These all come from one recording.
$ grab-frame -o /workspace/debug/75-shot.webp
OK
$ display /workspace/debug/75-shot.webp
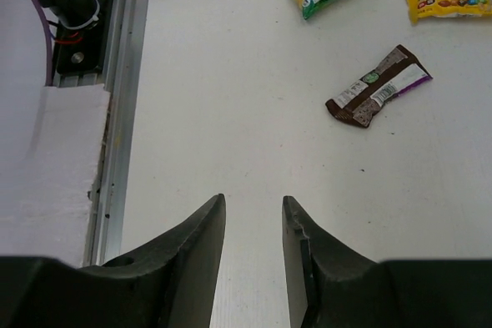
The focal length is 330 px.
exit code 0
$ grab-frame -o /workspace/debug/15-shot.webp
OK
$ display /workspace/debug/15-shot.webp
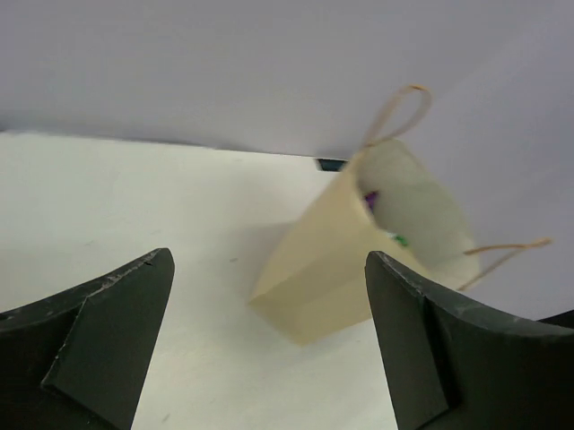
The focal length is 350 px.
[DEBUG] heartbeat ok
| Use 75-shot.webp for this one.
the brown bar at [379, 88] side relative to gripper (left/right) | right |
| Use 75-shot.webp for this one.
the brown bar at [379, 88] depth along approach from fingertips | 10 inches |
